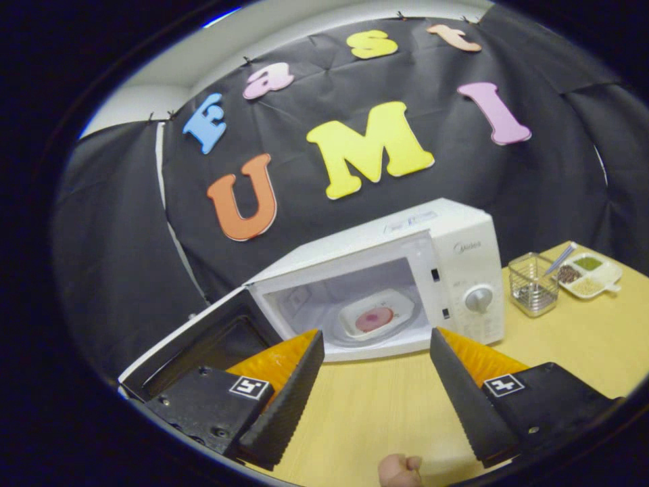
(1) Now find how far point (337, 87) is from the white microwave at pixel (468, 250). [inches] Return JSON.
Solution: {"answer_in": 29.6}
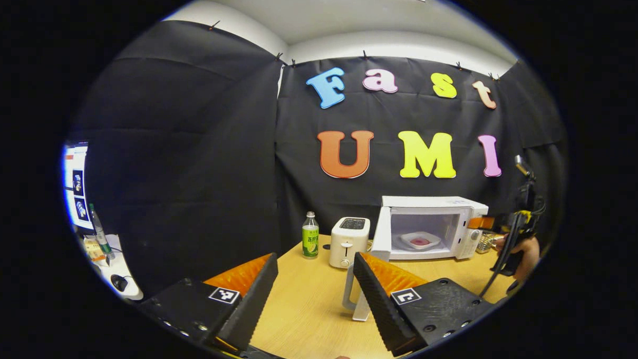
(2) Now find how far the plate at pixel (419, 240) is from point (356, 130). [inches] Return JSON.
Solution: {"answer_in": 28.8}
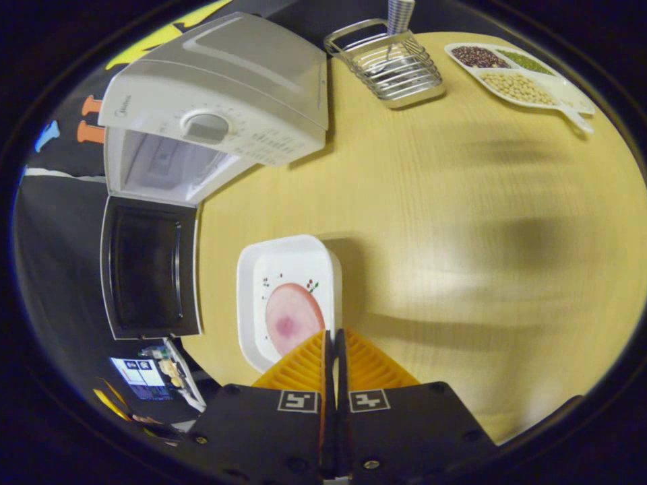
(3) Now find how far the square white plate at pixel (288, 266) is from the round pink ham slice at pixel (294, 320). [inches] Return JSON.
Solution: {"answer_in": 2.2}
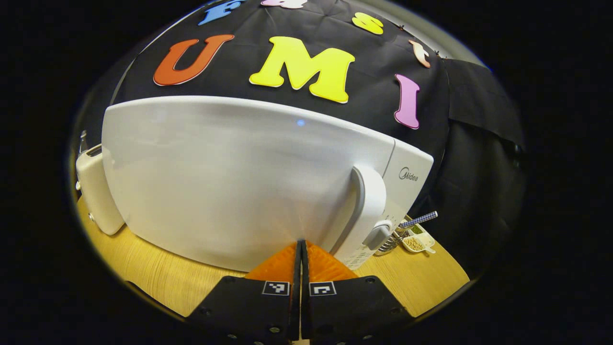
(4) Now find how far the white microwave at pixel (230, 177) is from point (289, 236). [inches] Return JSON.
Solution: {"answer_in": 3.1}
